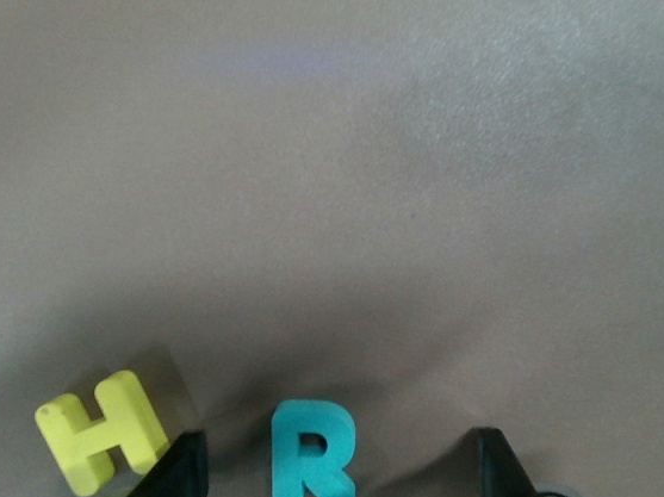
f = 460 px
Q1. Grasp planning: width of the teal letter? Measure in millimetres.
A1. Around 24 mm across.

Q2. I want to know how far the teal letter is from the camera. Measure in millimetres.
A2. Looks like 140 mm.

